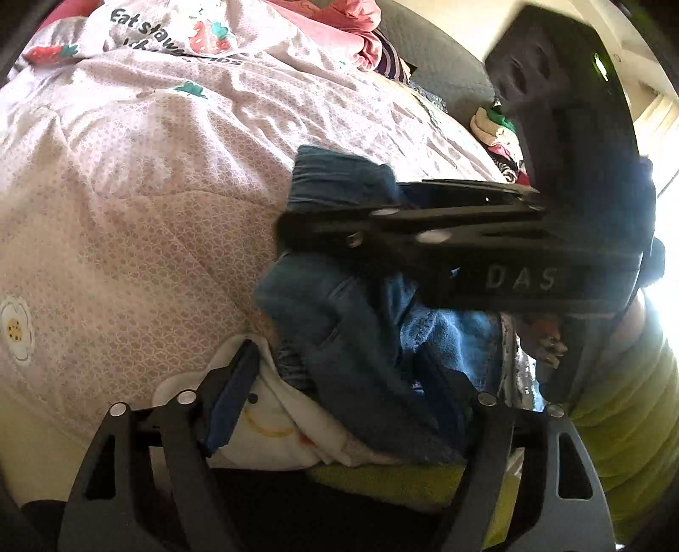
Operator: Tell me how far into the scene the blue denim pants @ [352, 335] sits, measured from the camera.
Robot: Looks like 8.5 cm.
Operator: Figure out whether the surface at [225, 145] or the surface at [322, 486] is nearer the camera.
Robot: The surface at [322, 486] sits closer.
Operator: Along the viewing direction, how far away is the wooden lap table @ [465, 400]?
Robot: I can't see the wooden lap table here.
